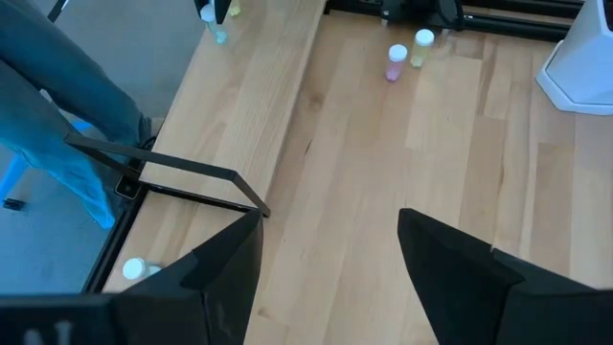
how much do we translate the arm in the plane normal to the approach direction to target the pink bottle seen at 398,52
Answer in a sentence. You'd go 132 mm to the right and 59 mm up.
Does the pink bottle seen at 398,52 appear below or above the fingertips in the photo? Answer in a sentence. In the photo, the pink bottle seen at 398,52 is above the fingertips.
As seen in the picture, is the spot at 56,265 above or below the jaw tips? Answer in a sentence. The spot at 56,265 appears below the jaw tips in the picture.
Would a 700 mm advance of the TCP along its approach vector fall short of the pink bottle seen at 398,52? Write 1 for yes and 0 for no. 0
